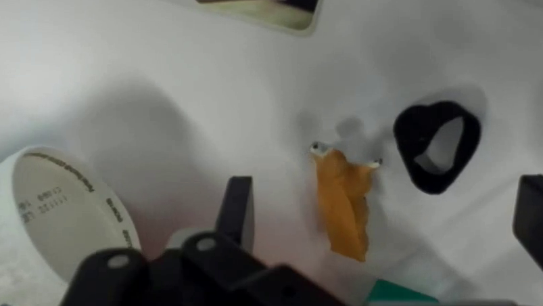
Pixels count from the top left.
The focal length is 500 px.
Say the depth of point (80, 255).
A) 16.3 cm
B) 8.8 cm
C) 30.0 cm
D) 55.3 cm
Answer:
A)
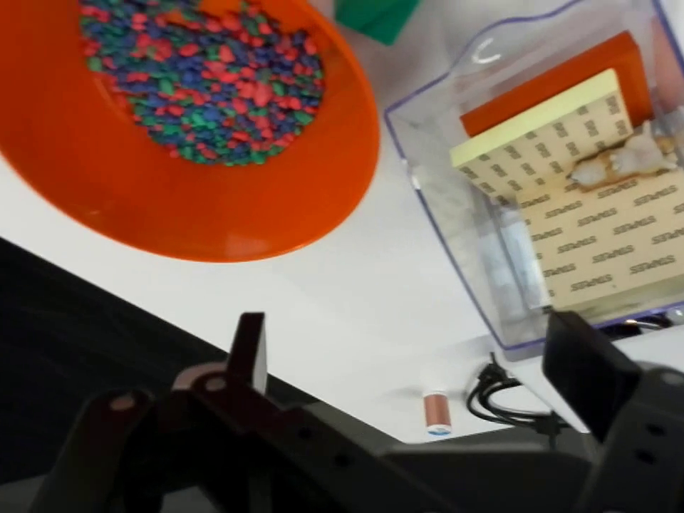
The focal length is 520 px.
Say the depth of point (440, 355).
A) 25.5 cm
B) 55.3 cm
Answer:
B)
